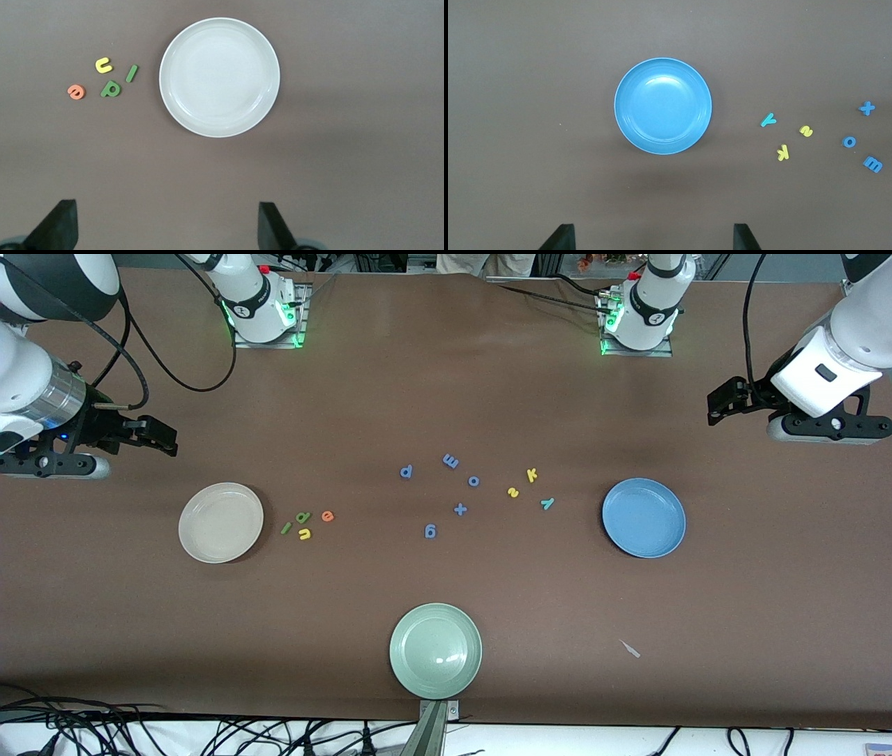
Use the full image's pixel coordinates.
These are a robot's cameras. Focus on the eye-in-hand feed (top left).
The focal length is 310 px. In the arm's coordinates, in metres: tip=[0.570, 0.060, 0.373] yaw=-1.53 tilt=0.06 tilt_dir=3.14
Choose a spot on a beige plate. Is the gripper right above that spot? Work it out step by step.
Beige plate: pixel (220, 76)
Going straight down, the gripper lands at: (182, 93)
Error right in the image ~ 0.063 m
Error up in the image ~ 0.028 m
Image right, in the arm's axes = (cos(yaw), sin(yaw)) = (cos(-1.53), sin(-1.53)) = (0.041, -0.999)
Image up, in the arm's axes = (-sin(yaw), cos(yaw)) = (0.999, 0.041)
Move = error right * image right + error up * image up = 0.063 * (0.041, -0.999) + 0.028 * (0.999, 0.041) = (0.031, -0.062) m
Goal = tip + move = (0.570, 0.060) + (0.031, -0.062) = (0.601, -0.002) m
Length of the move = sqrt(0.031**2 + (-0.062)**2) = 0.069 m
Lined up (within 0.02 m)? 0.069 >= 0.02, so no
